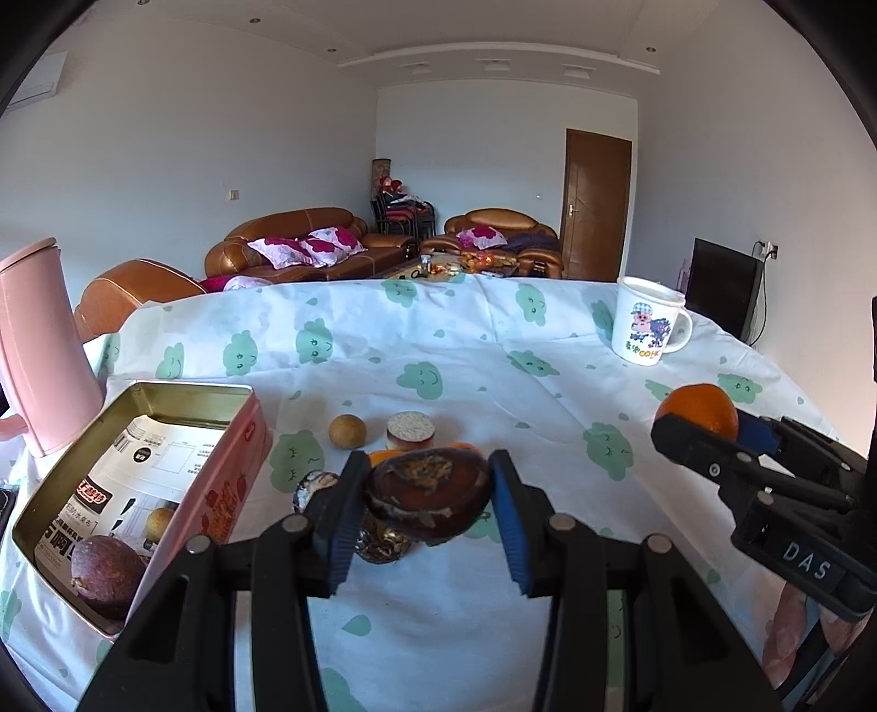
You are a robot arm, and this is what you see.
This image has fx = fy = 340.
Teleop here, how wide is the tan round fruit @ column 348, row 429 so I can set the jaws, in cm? That'd be about 2.8 centimeters.
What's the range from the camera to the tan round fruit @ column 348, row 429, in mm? It's 236 millimeters away.
